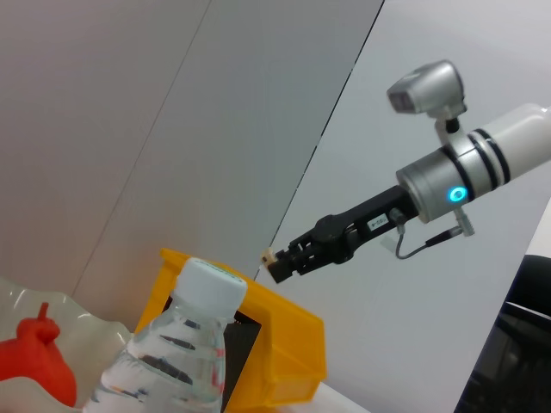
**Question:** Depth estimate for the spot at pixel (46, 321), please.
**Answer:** 38.9 cm.

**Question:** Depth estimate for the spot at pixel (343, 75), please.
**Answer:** 96.8 cm.

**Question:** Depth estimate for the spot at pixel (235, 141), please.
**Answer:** 77.1 cm.

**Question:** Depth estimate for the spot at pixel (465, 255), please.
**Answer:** 86.8 cm.

